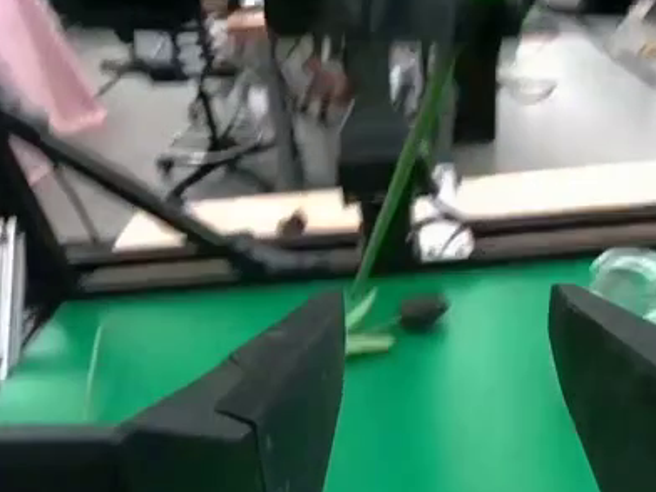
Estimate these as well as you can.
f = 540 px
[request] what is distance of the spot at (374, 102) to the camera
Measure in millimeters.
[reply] ~495 mm.
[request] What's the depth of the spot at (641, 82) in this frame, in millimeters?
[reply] ~3220 mm.
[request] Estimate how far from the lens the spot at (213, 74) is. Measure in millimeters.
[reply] ~1951 mm.
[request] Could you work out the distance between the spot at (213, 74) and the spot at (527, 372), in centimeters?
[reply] ~175.9 cm.
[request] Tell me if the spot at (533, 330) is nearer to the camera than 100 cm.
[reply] Yes.
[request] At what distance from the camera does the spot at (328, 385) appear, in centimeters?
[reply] ~9.8 cm.
